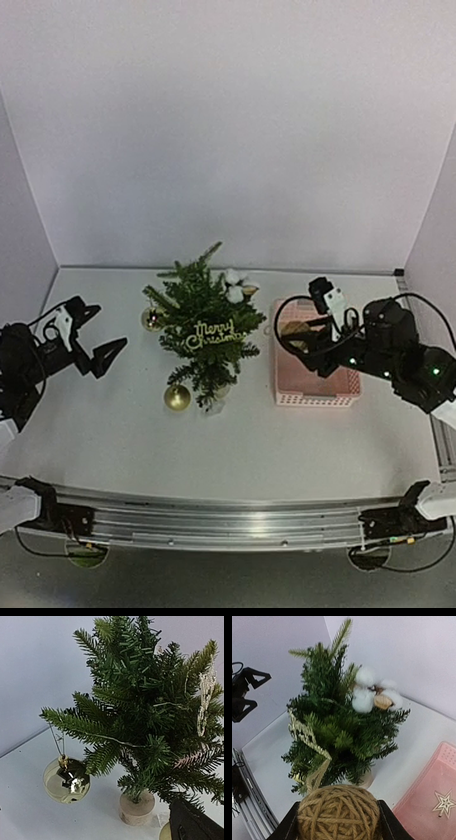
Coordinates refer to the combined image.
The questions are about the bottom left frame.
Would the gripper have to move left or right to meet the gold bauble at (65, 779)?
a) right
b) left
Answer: b
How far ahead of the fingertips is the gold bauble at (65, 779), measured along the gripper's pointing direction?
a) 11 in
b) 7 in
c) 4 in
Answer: c
